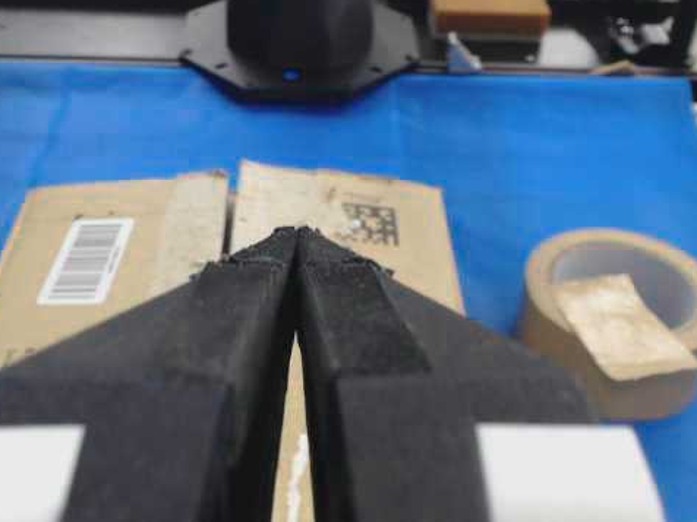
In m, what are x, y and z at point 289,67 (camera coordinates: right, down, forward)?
(-0.048, -0.156, 0.745)

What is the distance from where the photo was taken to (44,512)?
0.201 feet

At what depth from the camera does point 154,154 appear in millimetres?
655

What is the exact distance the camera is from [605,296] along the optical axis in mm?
497

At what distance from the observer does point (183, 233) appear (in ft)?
1.249

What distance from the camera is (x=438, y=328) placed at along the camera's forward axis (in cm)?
9.3

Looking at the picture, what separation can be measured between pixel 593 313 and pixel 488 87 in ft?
1.163

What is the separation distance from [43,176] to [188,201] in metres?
0.266

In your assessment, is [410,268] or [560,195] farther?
[560,195]

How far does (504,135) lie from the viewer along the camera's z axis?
2.394 feet

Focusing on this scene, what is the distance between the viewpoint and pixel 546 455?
0.221 feet

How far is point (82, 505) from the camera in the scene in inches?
2.42

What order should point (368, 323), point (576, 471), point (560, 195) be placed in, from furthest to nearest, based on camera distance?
1. point (560, 195)
2. point (368, 323)
3. point (576, 471)

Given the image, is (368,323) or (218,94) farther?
(218,94)

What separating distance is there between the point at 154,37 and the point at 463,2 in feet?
0.947

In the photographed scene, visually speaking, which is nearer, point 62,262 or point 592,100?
point 62,262

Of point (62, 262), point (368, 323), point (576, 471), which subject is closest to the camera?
point (576, 471)

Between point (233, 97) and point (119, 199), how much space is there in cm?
34.9

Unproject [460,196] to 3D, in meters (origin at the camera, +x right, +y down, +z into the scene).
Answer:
(0.078, -0.045, 0.651)

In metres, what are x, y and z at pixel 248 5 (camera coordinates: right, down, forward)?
(-0.080, -0.204, 0.731)

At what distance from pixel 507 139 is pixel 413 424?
2.215 ft

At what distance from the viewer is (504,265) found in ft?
1.934

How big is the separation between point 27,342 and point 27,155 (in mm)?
353
